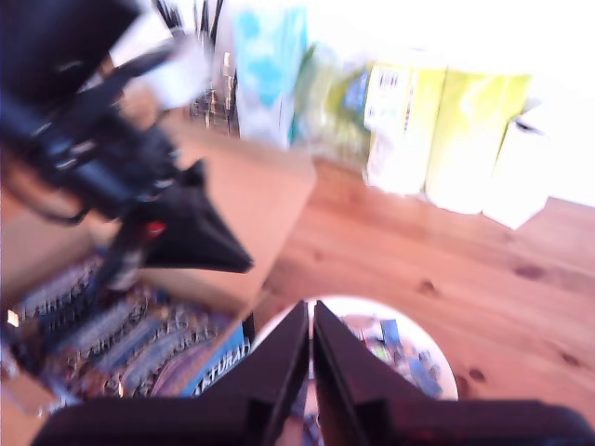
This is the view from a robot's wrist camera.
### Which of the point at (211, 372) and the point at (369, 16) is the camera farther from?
the point at (369, 16)

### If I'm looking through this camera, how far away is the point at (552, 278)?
approx. 545 mm

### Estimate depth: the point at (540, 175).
approx. 595 mm

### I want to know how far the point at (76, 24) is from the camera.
approx. 189 mm

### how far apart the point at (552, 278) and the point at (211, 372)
approx. 444 mm

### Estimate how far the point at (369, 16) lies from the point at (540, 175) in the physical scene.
approx. 370 mm

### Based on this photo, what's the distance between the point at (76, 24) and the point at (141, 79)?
approx. 35 mm

